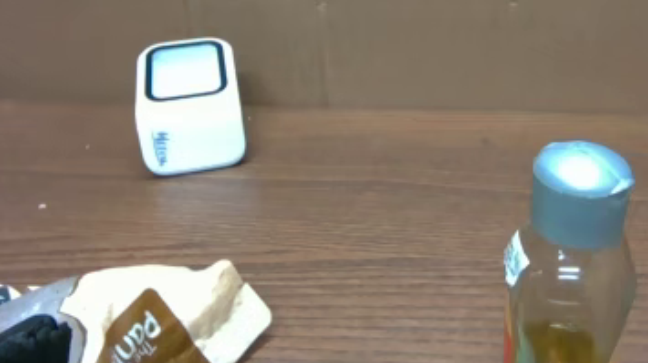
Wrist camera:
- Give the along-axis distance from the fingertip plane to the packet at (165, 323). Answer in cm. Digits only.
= 15.9
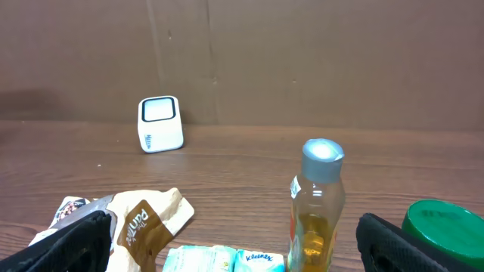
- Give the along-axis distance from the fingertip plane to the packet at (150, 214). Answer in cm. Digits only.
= 15.9
